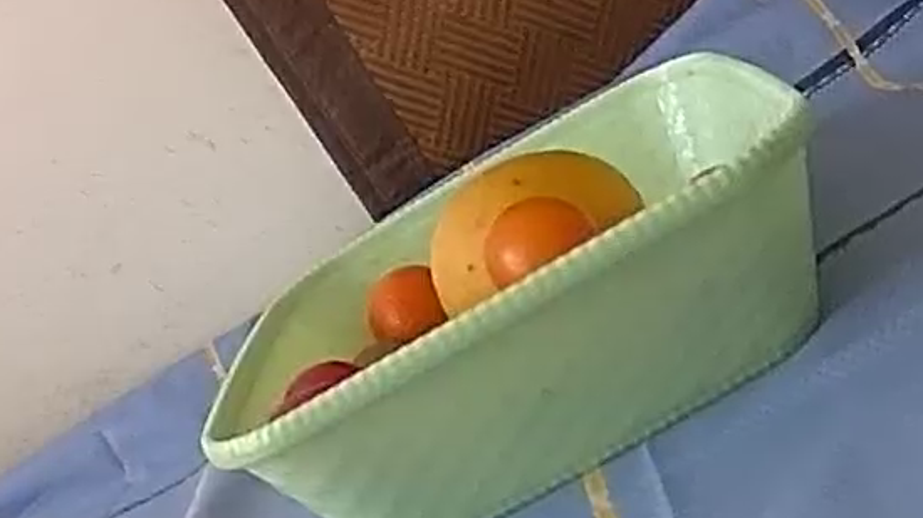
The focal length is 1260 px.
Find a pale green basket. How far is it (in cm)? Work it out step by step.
Location: (700, 292)
Edge pixels: (260, 475), (805, 158)
Size in the image = √((805 − 260)² + (475 − 158)²) = 630 px
Actual size ≈ 14.8 cm
Depth = focal length × actual size ÷ size in the image = 1260 × 14.8 ÷ 630 = 29.6 cm
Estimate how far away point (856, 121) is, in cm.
40.8
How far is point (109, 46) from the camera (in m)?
0.546
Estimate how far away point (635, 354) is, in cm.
28.8
